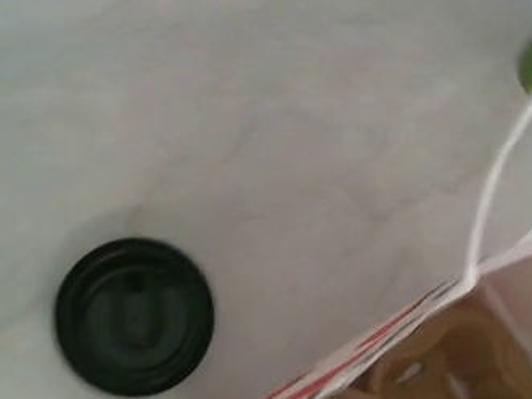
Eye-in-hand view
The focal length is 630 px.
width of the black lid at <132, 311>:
3 in
